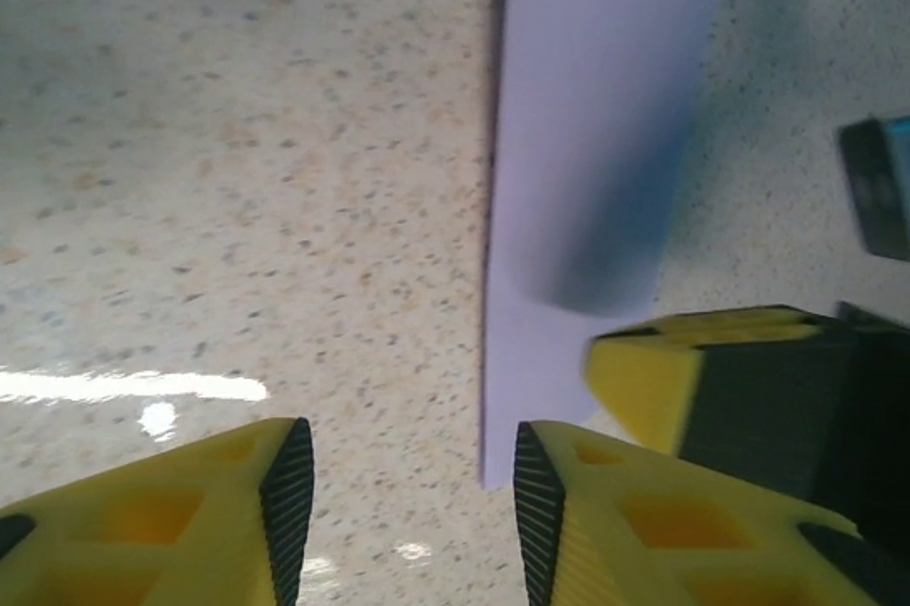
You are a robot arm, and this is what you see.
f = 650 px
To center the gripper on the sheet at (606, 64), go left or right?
right
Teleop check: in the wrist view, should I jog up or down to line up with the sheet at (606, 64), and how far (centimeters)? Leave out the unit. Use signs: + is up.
2.0
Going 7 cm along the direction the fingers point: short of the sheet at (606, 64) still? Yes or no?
yes
